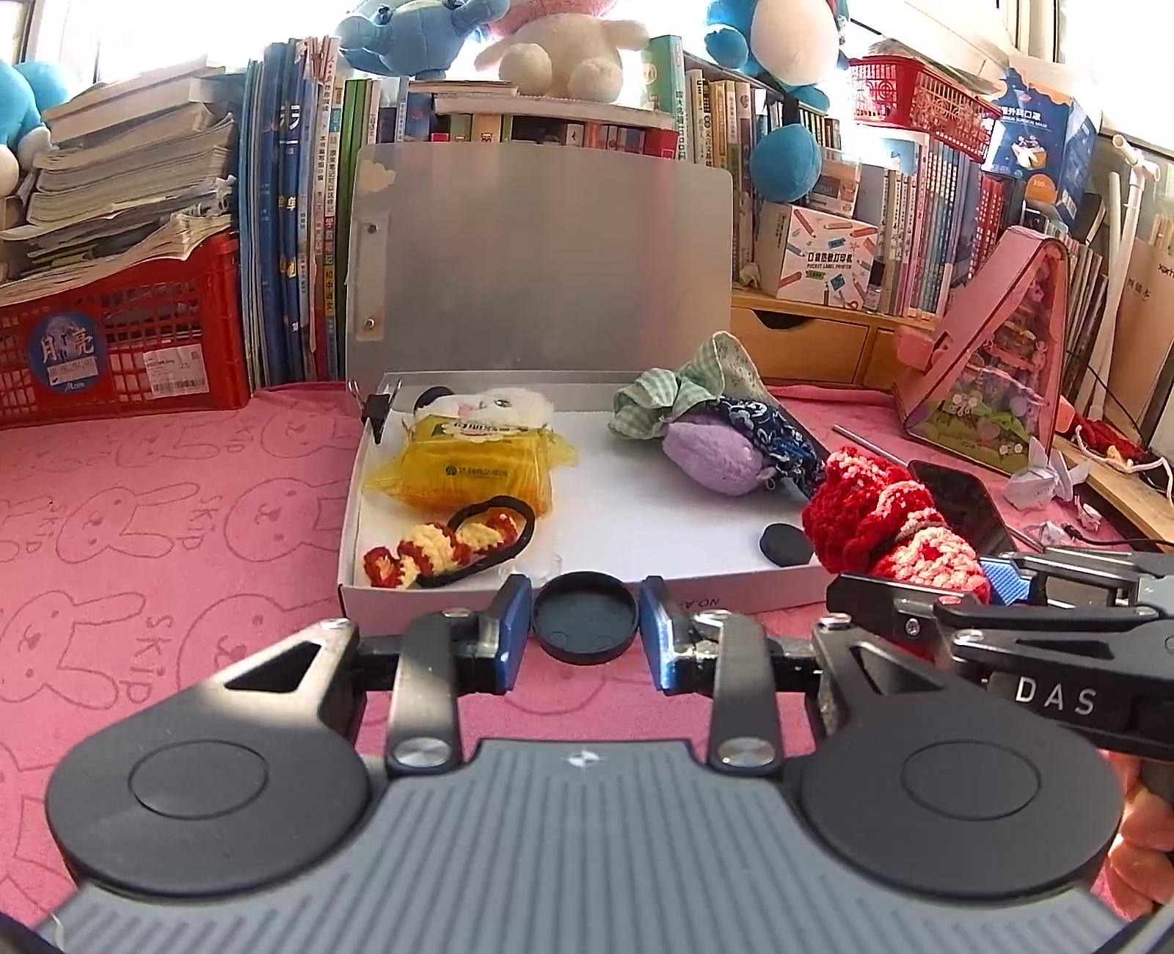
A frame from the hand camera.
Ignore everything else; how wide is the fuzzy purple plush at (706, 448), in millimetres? 42
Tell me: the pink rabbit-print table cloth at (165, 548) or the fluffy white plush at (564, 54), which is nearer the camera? pink rabbit-print table cloth
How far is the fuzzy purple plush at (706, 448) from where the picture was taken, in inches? 12.8
